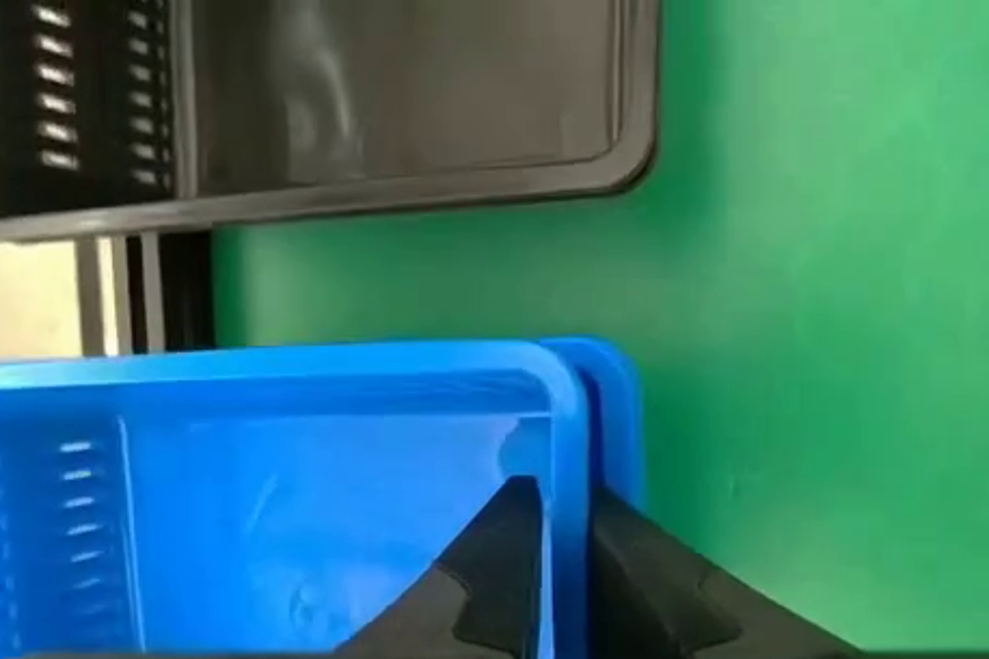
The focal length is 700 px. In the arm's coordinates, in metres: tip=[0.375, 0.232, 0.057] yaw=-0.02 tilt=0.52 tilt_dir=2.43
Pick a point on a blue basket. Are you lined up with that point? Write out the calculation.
Blue basket: pixel (208, 530)
Going straight down, the gripper lands at: (634, 475)
Offset right in the image ~ -0.115 m
Offset up in the image ~ -0.019 m
Image right, in the arm's axes = (cos(yaw), sin(yaw)) = (cos(-0.02), sin(-0.02)) = (1.000, -0.020)
Image up, in the arm's axes = (-sin(yaw), cos(yaw)) = (0.020, 1.000)
Move = offset right * image right + offset up * image up = -0.115 * (1.000, -0.020) + (-0.019) * (0.020, 1.000) = (-0.115, -0.017) m
Goal = tip + move = (0.375, 0.232) + (-0.115, -0.017) = (0.260, 0.215) m
Length of the move = sqrt((-0.115)**2 + (-0.017)**2) = 0.116 m
Lined up (within 0.02 m)? 0.116 >= 0.02, so no
